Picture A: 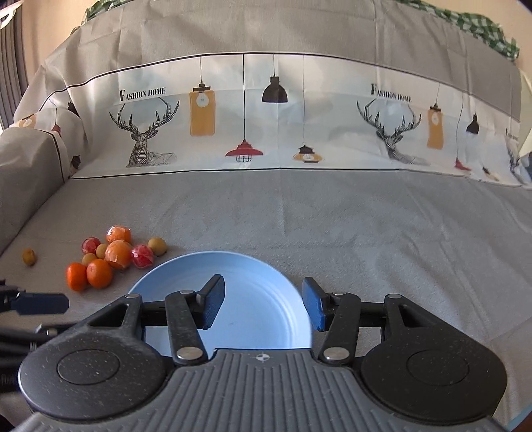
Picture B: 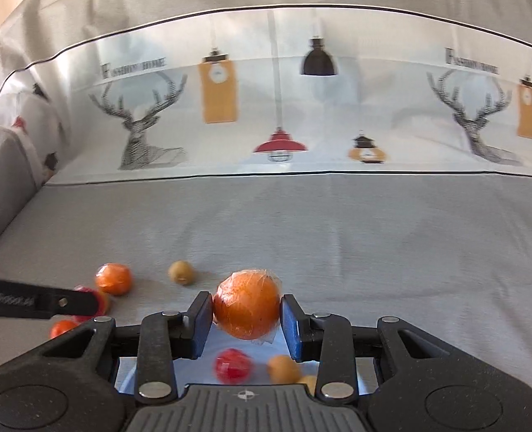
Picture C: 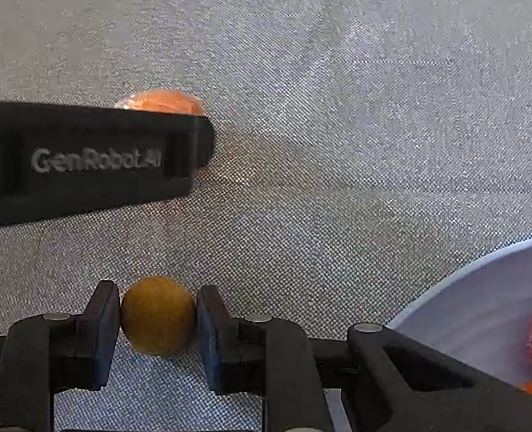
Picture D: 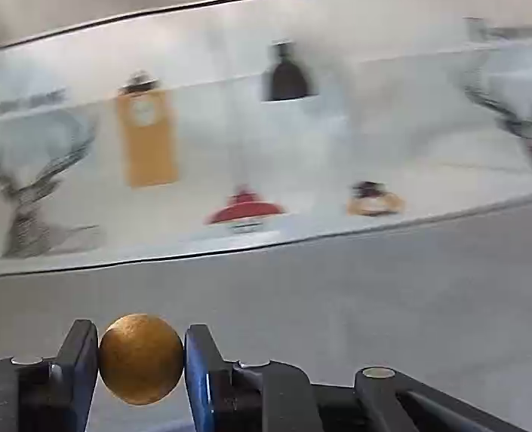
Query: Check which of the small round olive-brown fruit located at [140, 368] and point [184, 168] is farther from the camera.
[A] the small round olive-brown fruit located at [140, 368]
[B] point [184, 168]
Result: B
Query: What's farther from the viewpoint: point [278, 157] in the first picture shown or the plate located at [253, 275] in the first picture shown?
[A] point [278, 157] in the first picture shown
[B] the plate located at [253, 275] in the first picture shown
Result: A
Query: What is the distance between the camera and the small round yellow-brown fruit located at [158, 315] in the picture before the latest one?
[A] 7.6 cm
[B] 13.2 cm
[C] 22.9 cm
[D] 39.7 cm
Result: B
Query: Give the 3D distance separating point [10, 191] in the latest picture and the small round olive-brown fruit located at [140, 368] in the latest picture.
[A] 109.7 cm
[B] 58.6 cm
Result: B
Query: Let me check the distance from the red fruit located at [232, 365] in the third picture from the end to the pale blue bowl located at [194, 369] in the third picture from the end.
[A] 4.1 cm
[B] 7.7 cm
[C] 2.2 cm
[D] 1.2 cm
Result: A
